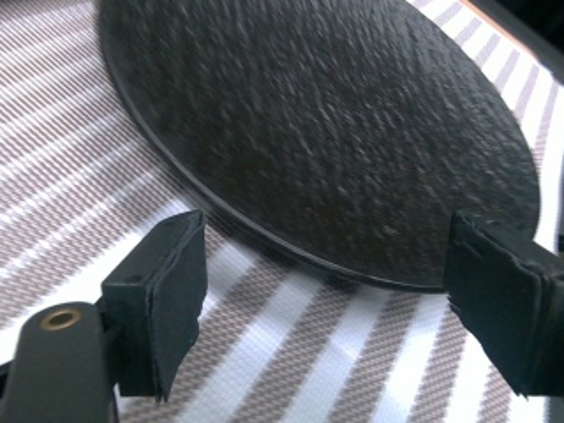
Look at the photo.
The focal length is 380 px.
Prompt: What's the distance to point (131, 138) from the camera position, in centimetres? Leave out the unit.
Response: 14

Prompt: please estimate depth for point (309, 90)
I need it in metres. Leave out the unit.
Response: 0.18

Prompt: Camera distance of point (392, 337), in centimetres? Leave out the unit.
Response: 14

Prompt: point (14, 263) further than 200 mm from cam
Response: no

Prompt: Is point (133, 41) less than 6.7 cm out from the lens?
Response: no

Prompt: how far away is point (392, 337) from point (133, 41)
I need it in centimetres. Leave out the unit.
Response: 14

